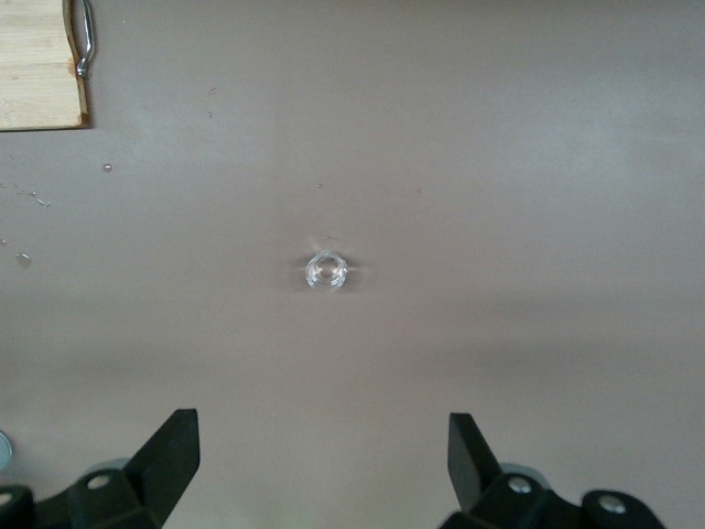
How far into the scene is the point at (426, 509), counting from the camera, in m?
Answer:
0.645 m.
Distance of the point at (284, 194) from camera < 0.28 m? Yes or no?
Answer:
No.
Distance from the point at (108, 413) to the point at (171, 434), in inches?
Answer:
23.2 in.
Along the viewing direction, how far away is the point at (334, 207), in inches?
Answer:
22.3 in.
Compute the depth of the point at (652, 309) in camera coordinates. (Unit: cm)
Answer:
59.5 cm.
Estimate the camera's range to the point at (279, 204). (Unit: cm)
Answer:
56.6 cm.
